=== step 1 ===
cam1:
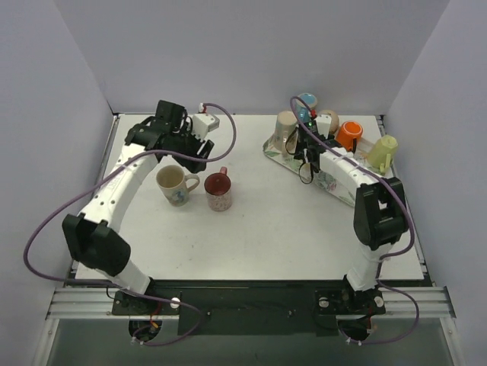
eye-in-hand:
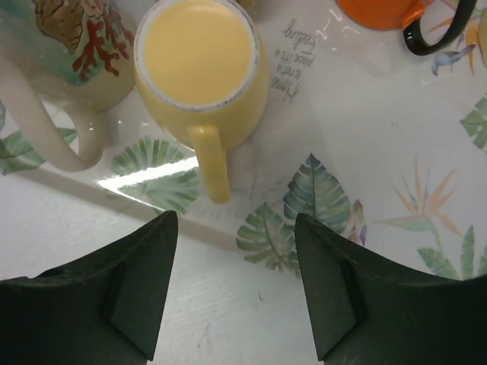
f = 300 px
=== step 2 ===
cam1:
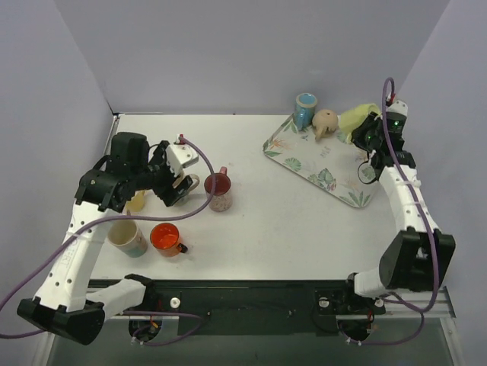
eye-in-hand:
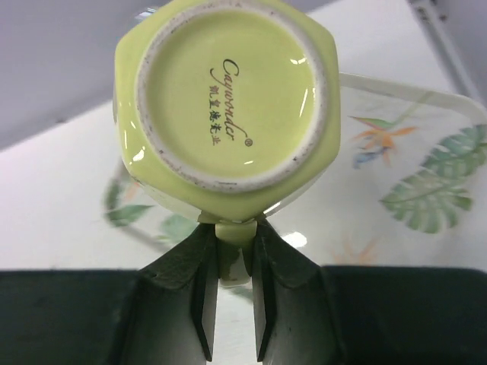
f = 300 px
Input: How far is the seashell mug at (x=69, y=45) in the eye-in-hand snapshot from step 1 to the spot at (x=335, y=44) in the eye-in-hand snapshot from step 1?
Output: Roughly 0.191 m
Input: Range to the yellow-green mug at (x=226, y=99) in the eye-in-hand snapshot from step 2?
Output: Roughly 0.095 m
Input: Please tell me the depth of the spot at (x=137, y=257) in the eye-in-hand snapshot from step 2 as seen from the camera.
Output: Roughly 0.435 m
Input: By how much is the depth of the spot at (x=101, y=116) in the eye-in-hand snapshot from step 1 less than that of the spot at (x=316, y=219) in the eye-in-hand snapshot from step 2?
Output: 0.129 m
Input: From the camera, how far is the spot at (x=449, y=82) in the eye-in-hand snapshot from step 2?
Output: Roughly 0.351 m
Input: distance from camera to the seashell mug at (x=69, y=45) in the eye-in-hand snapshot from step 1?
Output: Roughly 0.152 m
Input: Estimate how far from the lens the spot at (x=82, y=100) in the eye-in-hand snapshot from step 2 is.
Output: Roughly 0.526 m
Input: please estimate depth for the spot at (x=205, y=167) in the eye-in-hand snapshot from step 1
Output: Roughly 0.167 m
